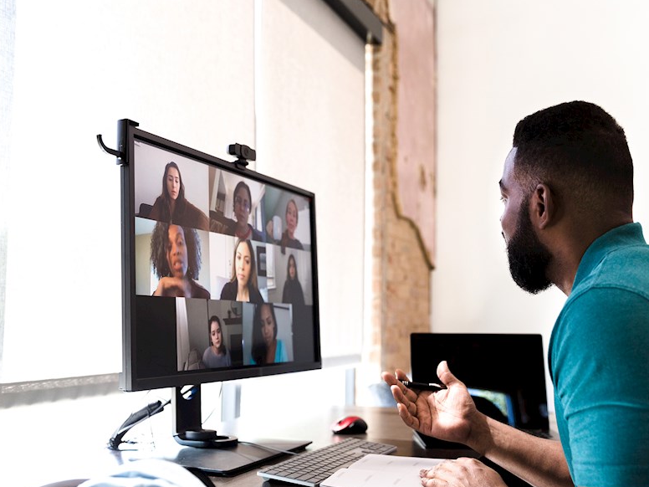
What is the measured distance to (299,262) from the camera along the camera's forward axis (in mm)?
1812

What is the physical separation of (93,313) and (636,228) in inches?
57.7

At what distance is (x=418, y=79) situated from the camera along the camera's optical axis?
4.75 m

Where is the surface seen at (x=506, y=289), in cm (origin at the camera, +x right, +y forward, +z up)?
(125, 475, -32)

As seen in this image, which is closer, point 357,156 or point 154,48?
point 154,48

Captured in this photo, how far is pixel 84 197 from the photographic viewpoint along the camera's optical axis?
77.6 inches

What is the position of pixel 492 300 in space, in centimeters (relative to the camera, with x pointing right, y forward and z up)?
(116, 480, -40)

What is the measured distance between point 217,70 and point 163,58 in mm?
337

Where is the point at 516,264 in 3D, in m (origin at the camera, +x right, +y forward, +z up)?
(0.36, 1.30, -0.04)

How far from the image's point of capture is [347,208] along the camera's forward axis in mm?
3812

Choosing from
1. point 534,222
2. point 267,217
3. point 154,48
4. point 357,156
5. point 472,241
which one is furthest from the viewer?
point 472,241

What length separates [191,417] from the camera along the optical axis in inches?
58.1

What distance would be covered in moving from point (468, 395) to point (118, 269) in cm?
113

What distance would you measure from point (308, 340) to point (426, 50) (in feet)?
11.8

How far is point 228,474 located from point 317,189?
2.24 meters

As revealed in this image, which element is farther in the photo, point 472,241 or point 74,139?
point 472,241

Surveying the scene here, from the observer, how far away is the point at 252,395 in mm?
3001

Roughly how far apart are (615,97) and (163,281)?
13.1ft

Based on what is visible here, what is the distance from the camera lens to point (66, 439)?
194 cm

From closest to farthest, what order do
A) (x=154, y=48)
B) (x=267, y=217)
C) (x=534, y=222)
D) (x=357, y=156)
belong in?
(x=534, y=222)
(x=267, y=217)
(x=154, y=48)
(x=357, y=156)

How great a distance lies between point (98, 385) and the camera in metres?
2.02

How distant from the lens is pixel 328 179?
3.57 meters

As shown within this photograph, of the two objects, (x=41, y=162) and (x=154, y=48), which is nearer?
(x=41, y=162)
